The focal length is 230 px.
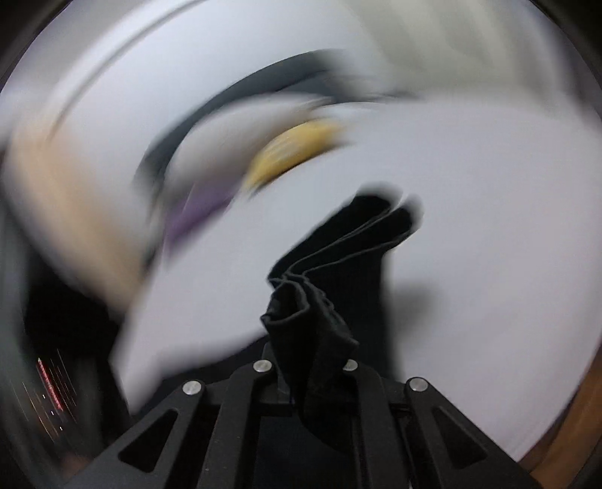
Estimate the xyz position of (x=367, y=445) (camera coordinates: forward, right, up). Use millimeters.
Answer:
(41, 16, -46)

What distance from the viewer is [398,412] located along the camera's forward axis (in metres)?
0.059

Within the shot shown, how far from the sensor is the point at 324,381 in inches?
2.78

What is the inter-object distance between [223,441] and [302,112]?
902 millimetres

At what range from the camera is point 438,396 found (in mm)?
56

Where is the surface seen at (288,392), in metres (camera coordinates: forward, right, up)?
(0.069, -0.005, -0.046)

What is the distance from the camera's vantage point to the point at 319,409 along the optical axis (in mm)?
72

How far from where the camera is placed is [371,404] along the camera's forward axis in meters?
0.056

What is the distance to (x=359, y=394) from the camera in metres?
0.062

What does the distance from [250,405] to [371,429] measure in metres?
0.036

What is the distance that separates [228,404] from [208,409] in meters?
0.010

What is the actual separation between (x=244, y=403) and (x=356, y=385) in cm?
3.7

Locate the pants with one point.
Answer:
(338,256)

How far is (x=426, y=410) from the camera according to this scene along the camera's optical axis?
0.166 feet

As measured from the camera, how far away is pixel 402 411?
0.194 ft
